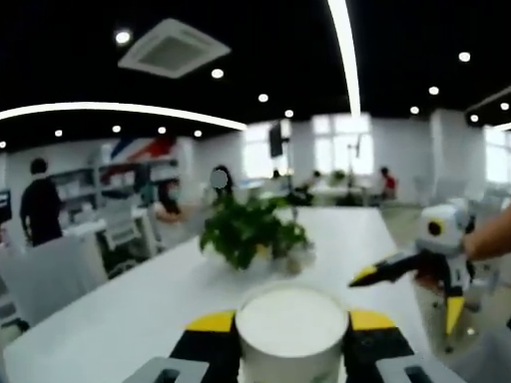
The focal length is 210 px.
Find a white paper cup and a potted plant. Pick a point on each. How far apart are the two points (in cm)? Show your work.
White paper cup: pixel (289, 324), depth ≈ 8.6 cm
Potted plant: pixel (246, 230), depth ≈ 65.1 cm
Gap in the image plane ≈ 12.1 cm
Depth gap = 65.1 − 8.6 = 56.5 cm
Total distance = √(gap in the image plane² + depth gap²) = √(12.1² + 56.5²) = 57.8 cm
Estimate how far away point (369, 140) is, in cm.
494.0
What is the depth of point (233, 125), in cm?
560.6
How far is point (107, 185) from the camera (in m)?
3.569
